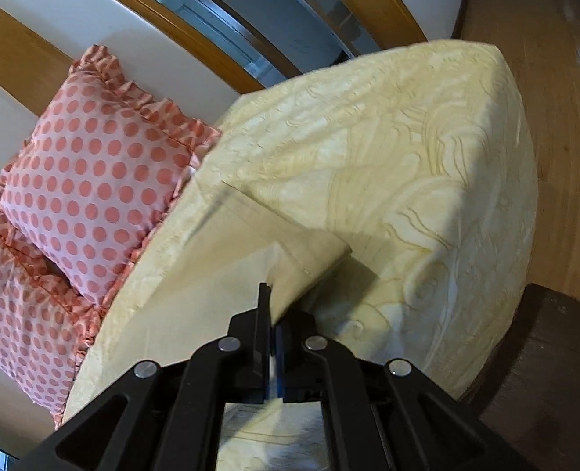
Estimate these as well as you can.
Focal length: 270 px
Looking at this photo, what's the depth of the surface at <421, 101>? Give it in centimetres.
Along the camera's viewing axis, the surface at <421, 101> is 13 cm out.
please estimate depth for the surface at <62, 278>
Give it in centimetres.
As far as I can tell, the surface at <62, 278> is 47 cm from the camera.
Less than 500 cm from the camera: is that where the surface at <253, 42> is? Answer yes or no.
yes
the depth at the surface at <49, 294>? Give it in centimetres.
The estimated depth of the surface at <49, 294> from the camera is 42 cm.
How long would a straight line from the surface at <148, 9> to the surface at <253, 42> be? Give it in centimetres.
Measured point to point, the surface at <148, 9> and the surface at <253, 42> are 189 cm apart.
Can you tell how far the surface at <350, 50> is from the camera? Give it in centimetres.
The surface at <350, 50> has a depth from the camera of 114 cm.
